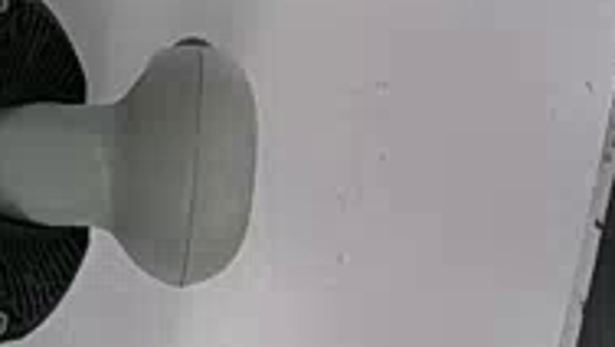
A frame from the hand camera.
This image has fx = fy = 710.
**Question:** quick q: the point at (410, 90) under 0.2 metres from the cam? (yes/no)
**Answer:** no

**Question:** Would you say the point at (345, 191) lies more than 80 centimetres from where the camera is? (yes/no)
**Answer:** no

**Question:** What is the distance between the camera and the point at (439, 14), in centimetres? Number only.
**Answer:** 37.7

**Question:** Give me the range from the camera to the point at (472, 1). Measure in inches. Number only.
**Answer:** 15.4

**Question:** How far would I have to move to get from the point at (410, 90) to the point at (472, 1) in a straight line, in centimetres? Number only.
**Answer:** 6.7

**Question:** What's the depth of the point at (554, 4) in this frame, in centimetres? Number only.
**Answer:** 43.9

